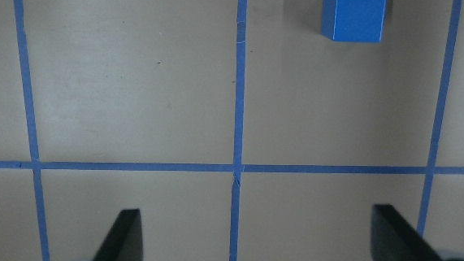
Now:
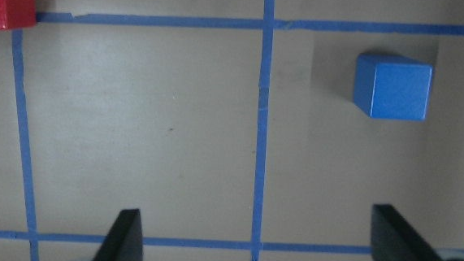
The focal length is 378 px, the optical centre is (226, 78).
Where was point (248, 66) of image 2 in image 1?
[226, 3]
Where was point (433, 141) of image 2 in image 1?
[392, 69]
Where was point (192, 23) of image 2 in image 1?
out of view
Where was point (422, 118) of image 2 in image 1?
[378, 40]
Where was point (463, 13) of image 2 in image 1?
out of view
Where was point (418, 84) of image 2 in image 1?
[373, 9]
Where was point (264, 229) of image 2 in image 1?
[245, 152]
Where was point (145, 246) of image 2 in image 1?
[139, 172]
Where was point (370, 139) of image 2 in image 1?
[337, 68]
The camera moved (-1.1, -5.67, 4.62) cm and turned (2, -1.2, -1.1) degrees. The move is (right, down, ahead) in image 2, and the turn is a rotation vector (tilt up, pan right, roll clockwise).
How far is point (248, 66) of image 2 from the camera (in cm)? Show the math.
In image 1: (226, 3)
Lens distortion: small
With the camera's turn undone = (226, 3) rotated by (-2, 1.2, 1.1) degrees = (235, 17)
Shift in y = 17 − 66 = -49 px
Pixels from centre = 17 − 78 = -61 px
Depth = (focal length × move down − pixels from centre × move ahead) / shift = (378 × (-5.67) − (-61) × 4.62) / (-49) = (-2143.26 − (-281.82)) / (-49) = -1861.44 / (-49) = 38.0 cm
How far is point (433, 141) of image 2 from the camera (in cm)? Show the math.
In image 1: (392, 69)
Lens distortion: small
With the camera's turn undone = (392, 69) rotated by (-2, 1.2, 1.1) degrees = (402, 85)
Shift in y = 85 − 141 = -56 px
Pixels from centre = 85 − 78 = 7 px
Depth = (focal length × move down − pixels from centre × move ahead) / shift = (378 × (-5.67) − 7 × 4.62) / (-56) = (-2143.26 − 32.34) / (-56) = -2175.6 / (-56) = 38.9 cm
